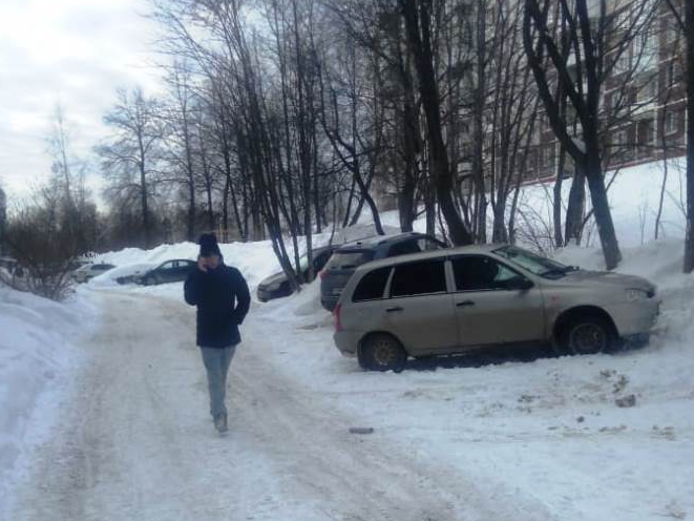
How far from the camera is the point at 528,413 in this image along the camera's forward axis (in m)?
7.43

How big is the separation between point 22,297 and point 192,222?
41.5m

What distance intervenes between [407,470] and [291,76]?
19.0 metres

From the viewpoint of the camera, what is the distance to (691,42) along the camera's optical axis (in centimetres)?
1209

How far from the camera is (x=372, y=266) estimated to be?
1080 cm

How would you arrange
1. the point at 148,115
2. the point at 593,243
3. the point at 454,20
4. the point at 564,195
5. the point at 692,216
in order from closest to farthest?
the point at 692,216 < the point at 454,20 < the point at 593,243 < the point at 148,115 < the point at 564,195

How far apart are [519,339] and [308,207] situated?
50.7 ft

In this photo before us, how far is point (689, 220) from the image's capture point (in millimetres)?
12140

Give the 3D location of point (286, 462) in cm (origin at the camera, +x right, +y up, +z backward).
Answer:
(-50, -167, -629)

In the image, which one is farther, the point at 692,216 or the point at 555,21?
the point at 555,21

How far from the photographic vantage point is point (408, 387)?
9.18m

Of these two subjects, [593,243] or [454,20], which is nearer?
[454,20]

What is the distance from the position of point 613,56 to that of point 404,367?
12.1m

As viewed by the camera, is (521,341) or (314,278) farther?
(314,278)

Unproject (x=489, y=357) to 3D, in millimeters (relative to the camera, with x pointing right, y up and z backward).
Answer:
(1986, -1350, -10524)

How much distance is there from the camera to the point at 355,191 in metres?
35.4

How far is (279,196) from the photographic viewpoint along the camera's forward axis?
25.5 metres

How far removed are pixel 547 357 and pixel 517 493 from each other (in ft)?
16.3

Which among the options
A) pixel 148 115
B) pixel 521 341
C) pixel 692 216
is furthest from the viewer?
pixel 148 115

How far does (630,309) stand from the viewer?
9378 millimetres

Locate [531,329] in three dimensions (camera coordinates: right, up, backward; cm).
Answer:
(237, -88, -972)

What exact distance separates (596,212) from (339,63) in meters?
13.2

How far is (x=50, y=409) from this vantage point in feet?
28.7
